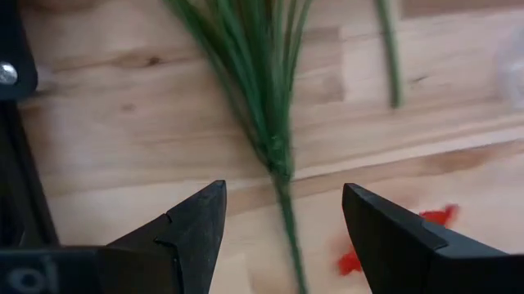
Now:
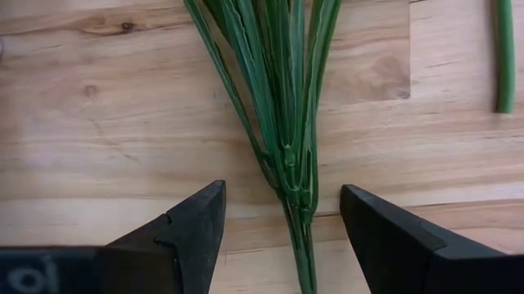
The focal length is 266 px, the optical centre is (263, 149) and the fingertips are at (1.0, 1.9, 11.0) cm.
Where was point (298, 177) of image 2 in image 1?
[282, 155]
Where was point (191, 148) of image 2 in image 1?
[204, 143]
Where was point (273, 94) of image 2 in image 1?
[262, 105]
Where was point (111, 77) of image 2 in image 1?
[145, 98]
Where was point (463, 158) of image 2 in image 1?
[376, 136]
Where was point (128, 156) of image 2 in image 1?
[157, 152]
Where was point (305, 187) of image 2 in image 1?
[284, 162]
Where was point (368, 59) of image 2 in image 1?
[318, 78]
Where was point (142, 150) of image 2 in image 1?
[167, 147]
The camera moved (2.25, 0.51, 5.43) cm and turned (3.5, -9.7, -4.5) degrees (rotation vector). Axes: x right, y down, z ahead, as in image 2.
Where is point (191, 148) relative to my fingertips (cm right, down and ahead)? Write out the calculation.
Same point in image 1: (204, 143)
Lens distortion: small
Corrected for the turn = (204, 143) rotated by (-3.5, 9.7, 4.5) degrees = (250, 156)
Parallax in x = 250 - 191 = 59 px
Pixels from centre = 250 - 263 = -13 px
Depth = (focal length × move right - pixels from centre × move ahead) / parallax = (266 × 2.25 - (-13) × 5.43) / 59 = (598.5 - (-70.59)) / 59 = 669.09 / 59 = 11.3 cm
Right of the camera = (x - centre x) × depth / focal length = (191 - 263) × 11.3 / 266 = -3.1 cm
Down from the camera = (y - centre y) × depth / focal length = (148 - 149) × 11.3 / 266 = 0.0 cm
Offset = (right, down, depth) - fingertips = (-3.1, 0.0, 11.3) - (1.0, 1.9, 11.0) = (-4.1, -1.9, 0.3) cm
Is that point where the fingertips would close? maybe
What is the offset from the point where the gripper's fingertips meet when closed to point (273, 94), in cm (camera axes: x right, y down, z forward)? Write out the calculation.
Same point in image 1: (262, 105)
Lens distortion: small
Corrected for the turn = (262, 105) rotated by (-3.5, 9.7, 4.5) degrees = (310, 123)
Parallax in x = 310 - 273 = 37 px
Pixels from centre = 310 - 263 = 47 px
Depth = (focal length × move right - pixels from centre × move ahead) / parallax = (266 × 2.25 - 47 × 5.43) / 37 = (598.5 - 255.21) / 37 = 343.29 / 37 = 9.3 cm
Right of the camera = (x - centre x) × depth / focal length = (273 - 263) × 9.3 / 266 = 0.3 cm
Down from the camera = (y - centre y) × depth / focal length = (94 - 149) × 9.3 / 266 = -1.9 cm
Offset = (right, down, depth) - fingertips = (0.3, -1.9, 9.3) - (1.0, 1.9, 11.0) = (-0.7, -3.8, -1.7) cm
Is that point where the fingertips would close? no
